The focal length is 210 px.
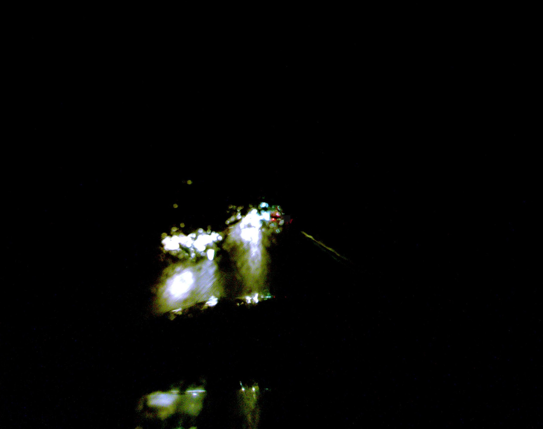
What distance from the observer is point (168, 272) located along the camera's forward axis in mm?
5884

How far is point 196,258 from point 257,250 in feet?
8.49

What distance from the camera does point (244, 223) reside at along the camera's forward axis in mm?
30005

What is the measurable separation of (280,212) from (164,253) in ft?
62.6

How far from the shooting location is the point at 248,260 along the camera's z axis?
7.18 meters

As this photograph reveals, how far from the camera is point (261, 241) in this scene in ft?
40.1

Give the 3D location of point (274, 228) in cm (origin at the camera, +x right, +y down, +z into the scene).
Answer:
(37, 178, 2710)

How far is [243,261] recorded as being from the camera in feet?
23.1

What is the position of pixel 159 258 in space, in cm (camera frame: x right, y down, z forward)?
(-422, 163, 795)

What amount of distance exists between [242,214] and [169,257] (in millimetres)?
32793

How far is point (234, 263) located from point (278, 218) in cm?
2054

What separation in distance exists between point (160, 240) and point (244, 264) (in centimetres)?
743

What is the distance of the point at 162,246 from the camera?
10.6 meters

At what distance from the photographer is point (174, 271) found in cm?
594

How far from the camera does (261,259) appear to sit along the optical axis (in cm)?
732

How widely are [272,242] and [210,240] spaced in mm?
3691

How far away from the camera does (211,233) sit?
923cm

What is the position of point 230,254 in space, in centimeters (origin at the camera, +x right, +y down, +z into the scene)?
(-163, 155, 833)
